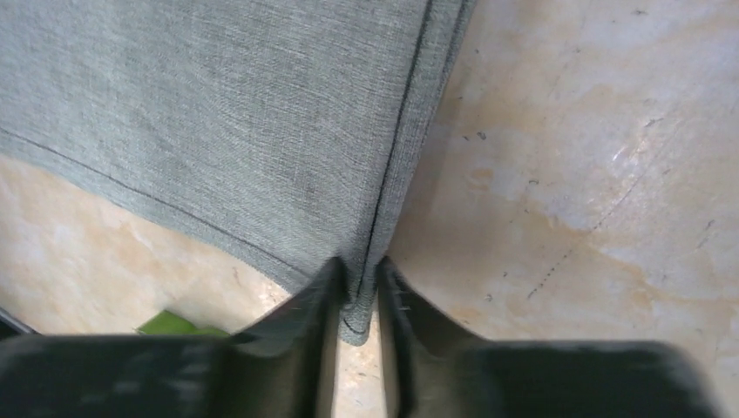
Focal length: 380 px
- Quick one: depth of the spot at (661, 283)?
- 116mm
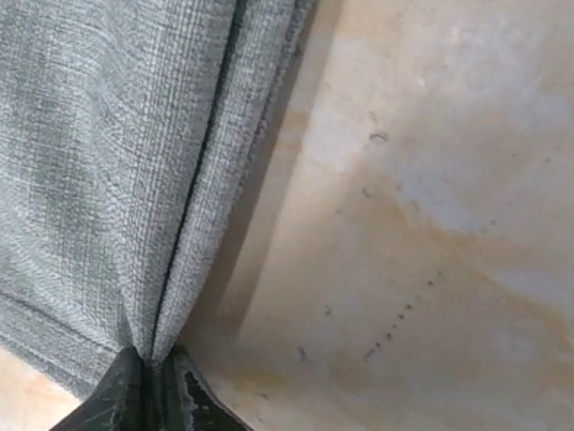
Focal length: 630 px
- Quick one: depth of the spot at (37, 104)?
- 134mm
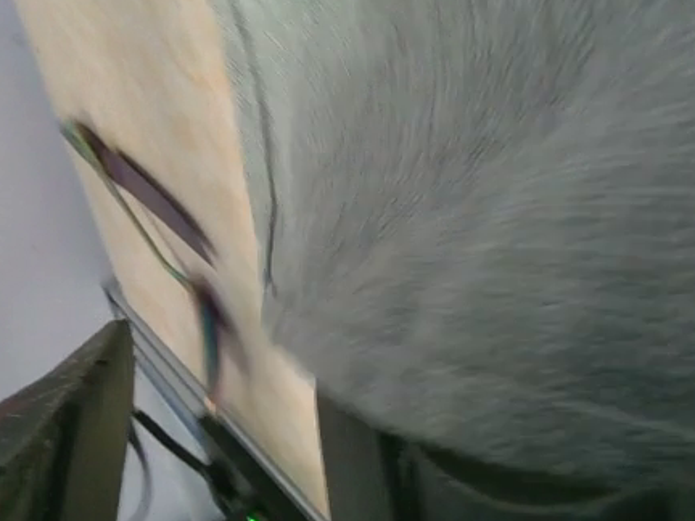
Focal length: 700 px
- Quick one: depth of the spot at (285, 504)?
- 338mm
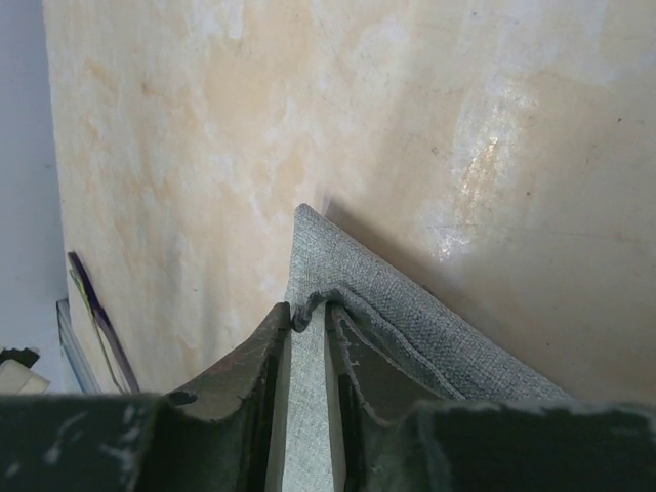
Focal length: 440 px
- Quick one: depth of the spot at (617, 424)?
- 33mm
